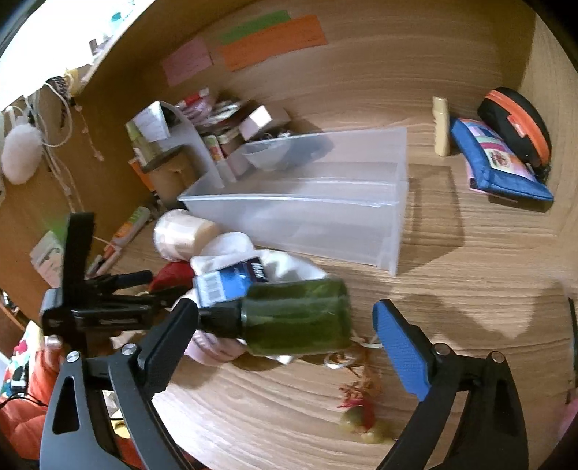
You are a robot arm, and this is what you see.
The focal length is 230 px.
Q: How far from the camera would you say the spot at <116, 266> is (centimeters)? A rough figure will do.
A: 34
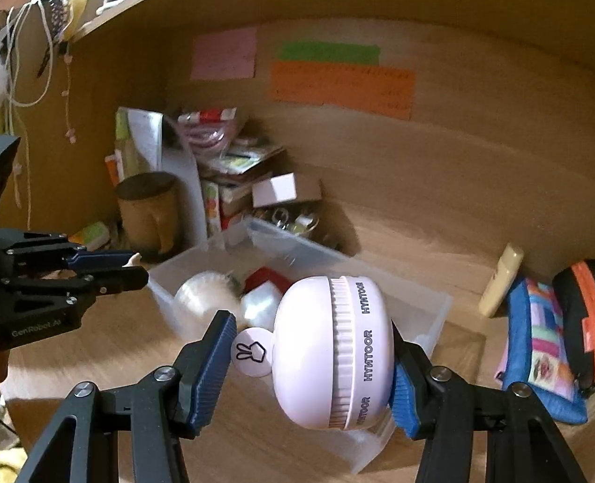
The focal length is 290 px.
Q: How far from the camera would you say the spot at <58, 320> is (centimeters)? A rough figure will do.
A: 11
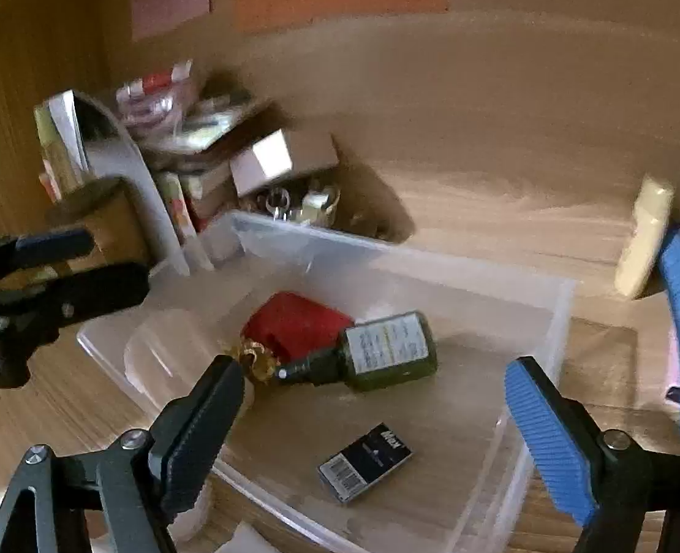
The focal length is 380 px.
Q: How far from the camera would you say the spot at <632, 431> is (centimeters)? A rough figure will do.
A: 17
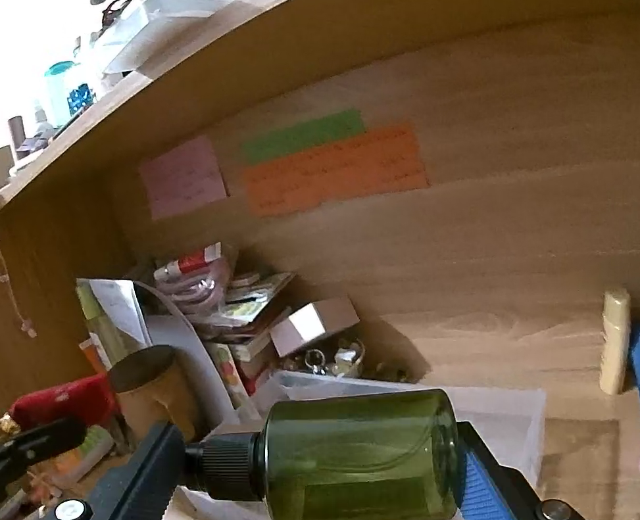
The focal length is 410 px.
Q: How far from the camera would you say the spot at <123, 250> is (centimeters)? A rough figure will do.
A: 60
